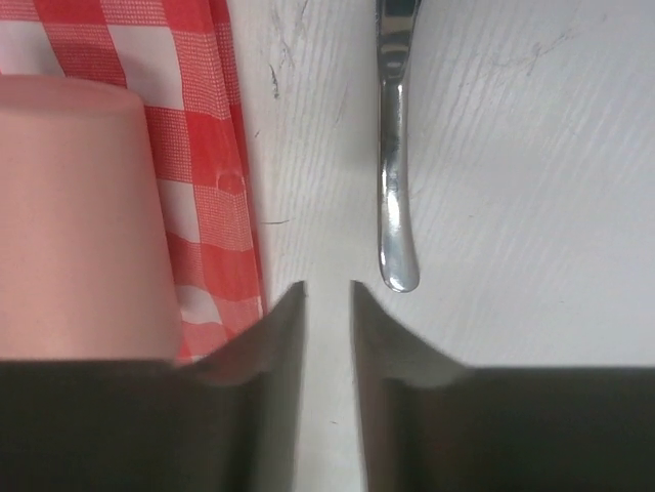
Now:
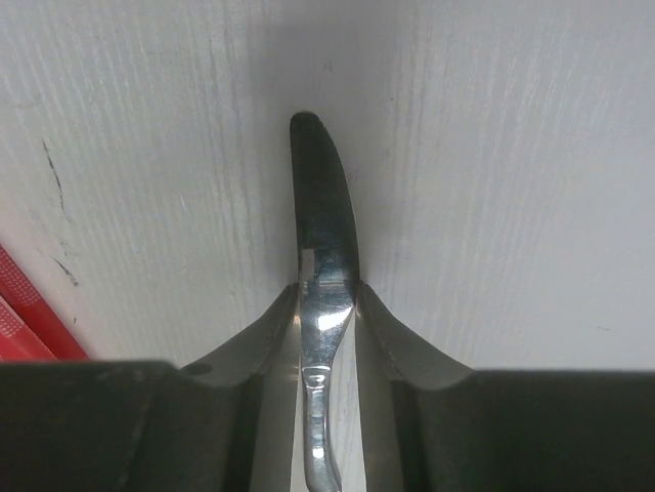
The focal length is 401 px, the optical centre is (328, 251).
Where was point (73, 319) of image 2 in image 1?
[256, 132]
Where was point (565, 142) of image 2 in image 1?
out of view
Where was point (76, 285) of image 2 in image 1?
[275, 97]
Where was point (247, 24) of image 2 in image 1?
out of view
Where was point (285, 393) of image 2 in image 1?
on the gripper
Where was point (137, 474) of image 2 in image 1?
on the gripper
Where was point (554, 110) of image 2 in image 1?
out of view
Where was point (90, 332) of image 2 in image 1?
[264, 150]
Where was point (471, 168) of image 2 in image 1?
out of view
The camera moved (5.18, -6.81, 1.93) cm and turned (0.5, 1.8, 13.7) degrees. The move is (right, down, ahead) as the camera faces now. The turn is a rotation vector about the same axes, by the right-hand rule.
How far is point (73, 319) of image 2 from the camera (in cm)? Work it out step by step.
Match in image 1: (256, 132)
Lens distortion: small
With the camera's turn undone = (256, 132) rotated by (-0.5, -1.8, -13.7) degrees = (217, 157)
Disparity in y = 157 - 319 = -162 px
Pixels from centre = 157 - 251 = -94 px
Depth = (focal length * move down - pixels from centre * move ahead) / disparity = (401 * (-6.81) - (-94) * 1.93) / (-162) = (-2730.81 - (-181.42)) / (-162) = -2549.39 / (-162) = 15.7 cm
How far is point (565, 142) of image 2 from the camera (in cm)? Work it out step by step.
Match in image 1: out of view, so can't triangulate
Depth by eye ~ 11.9 cm
